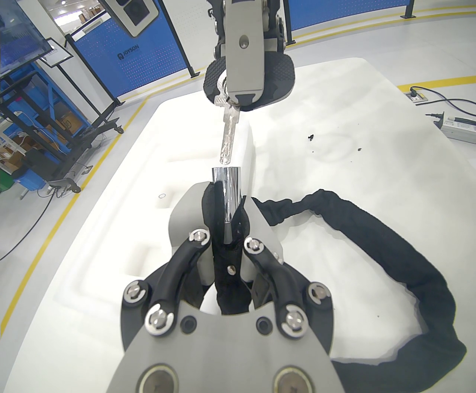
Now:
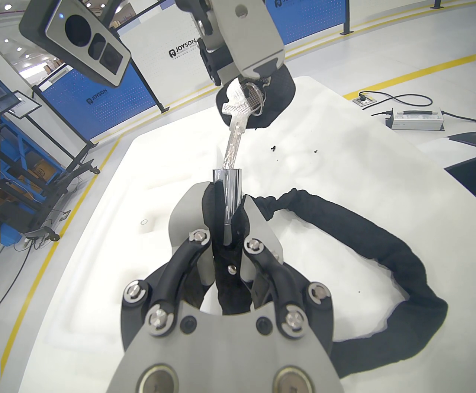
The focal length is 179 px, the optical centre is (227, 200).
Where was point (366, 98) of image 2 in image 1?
[417, 94]
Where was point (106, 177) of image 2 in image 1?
[130, 138]
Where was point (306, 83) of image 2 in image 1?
[357, 65]
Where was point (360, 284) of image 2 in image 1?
[380, 308]
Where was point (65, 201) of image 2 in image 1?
[89, 156]
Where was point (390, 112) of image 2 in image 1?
[441, 116]
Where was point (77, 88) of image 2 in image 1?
[109, 41]
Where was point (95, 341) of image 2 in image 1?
[102, 307]
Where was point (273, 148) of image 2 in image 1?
[310, 137]
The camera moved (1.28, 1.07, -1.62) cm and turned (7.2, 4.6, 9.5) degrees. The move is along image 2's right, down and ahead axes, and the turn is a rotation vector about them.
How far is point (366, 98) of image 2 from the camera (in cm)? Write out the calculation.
Match in image 1: (417, 94)
Lens distortion: too large to triangulate
Estimated depth ≈ 131.9 cm
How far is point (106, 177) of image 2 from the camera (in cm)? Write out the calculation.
Match in image 1: (130, 138)
Lens distortion: small
Without the rotation = (130, 138) rotated by (-7.2, -4.6, -9.5) degrees = (106, 178)
Shift in y = 178 - 177 = 1 px, too small to triangulate
Estimated depth ≈ 208.7 cm
